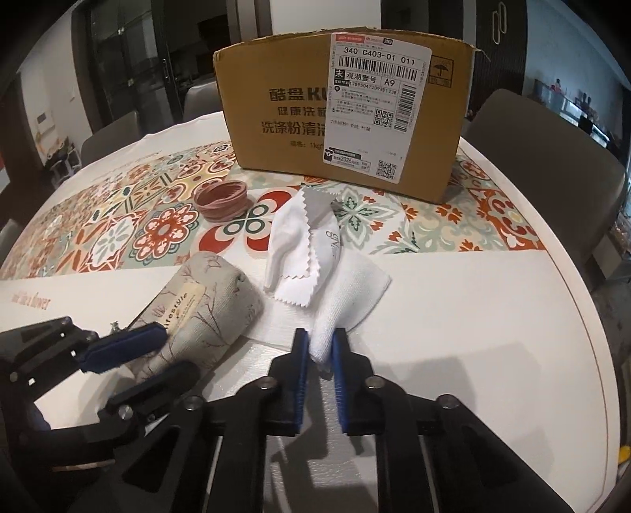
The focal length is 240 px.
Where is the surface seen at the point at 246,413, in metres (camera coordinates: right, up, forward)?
(-0.021, -0.042, 0.061)

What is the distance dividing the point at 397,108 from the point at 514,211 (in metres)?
0.174

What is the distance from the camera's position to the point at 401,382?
0.110 metres

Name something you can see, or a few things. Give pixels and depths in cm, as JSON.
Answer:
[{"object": "white knit cloth", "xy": [347, 292], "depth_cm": 13.5}, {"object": "zigzag-edged white cloth", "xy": [292, 253], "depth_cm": 14.5}, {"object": "round white table", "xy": [473, 316], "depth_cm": 12.9}, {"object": "open cardboard box", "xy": [276, 118], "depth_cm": 19.0}]

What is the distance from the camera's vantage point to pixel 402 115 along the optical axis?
0.148 meters

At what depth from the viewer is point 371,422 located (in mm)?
64

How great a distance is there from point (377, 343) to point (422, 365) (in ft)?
0.092

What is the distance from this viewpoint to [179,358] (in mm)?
99

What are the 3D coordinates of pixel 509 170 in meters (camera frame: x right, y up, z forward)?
(0.314, 0.167, 0.284)

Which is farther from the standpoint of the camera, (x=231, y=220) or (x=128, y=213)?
(x=128, y=213)

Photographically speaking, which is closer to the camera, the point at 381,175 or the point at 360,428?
the point at 360,428

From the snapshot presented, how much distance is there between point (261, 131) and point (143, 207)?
0.572 ft

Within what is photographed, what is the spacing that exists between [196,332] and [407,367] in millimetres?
108

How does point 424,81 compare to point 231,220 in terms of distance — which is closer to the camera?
point 424,81

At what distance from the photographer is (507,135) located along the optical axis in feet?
0.924

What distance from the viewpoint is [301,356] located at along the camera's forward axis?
0.094 metres

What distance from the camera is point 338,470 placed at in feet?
0.277

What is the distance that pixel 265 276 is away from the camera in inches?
5.72
